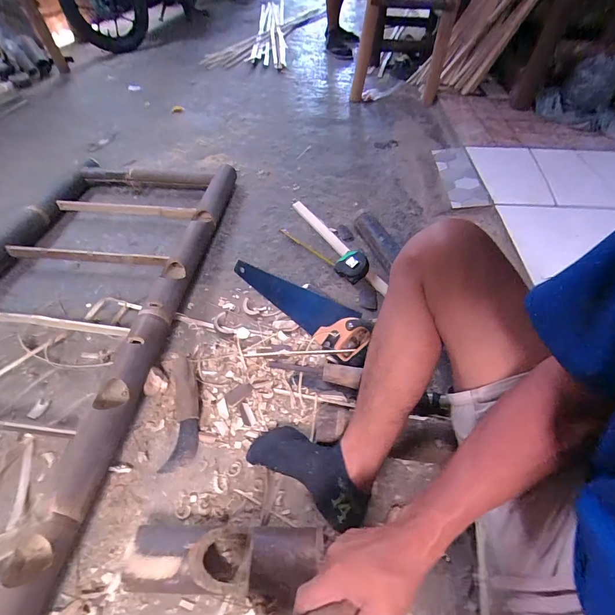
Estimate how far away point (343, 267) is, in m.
0.936
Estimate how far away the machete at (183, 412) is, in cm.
65.7
